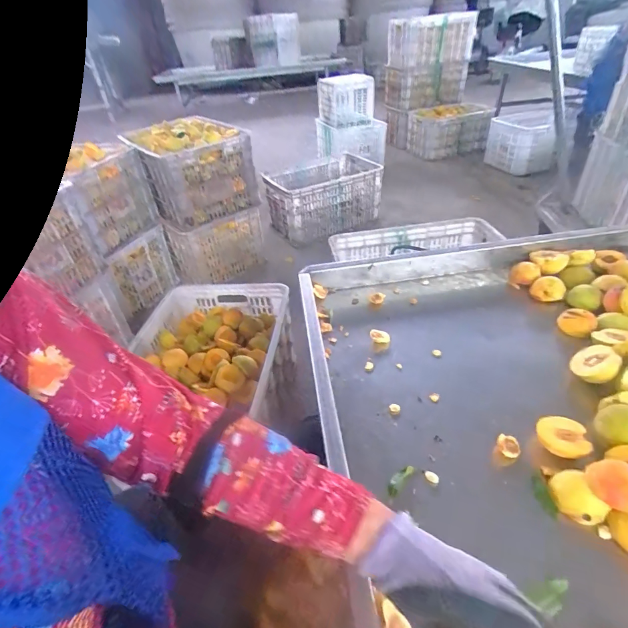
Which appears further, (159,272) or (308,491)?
(159,272)

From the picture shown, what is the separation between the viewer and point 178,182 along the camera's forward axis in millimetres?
1376

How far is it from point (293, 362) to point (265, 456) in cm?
71.4

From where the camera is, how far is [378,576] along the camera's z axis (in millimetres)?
289

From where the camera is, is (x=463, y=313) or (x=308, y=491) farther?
(x=463, y=313)

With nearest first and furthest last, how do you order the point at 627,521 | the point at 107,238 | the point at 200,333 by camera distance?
1. the point at 627,521
2. the point at 200,333
3. the point at 107,238

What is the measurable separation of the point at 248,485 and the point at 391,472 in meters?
0.22

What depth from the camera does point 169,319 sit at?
1118mm

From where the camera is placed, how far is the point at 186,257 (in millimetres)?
1565

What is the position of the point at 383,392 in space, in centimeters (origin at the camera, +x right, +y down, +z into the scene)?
(10.5, 11.8, 56.4)

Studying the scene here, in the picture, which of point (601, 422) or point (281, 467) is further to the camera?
point (601, 422)

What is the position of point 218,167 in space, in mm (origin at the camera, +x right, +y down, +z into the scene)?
(-365, -562, 1437)

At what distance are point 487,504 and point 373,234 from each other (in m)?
0.97

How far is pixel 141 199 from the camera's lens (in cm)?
143.2

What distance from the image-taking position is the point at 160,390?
321 millimetres

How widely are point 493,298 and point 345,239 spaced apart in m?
0.65

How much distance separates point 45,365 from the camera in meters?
0.24

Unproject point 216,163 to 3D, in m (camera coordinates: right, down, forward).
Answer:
(-0.372, -0.576, 1.434)

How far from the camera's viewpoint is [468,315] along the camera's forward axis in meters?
0.70

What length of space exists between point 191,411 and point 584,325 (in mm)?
623

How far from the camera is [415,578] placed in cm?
26.8

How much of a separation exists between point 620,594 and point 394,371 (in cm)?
33.7

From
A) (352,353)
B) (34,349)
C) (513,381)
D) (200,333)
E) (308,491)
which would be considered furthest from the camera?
(200,333)
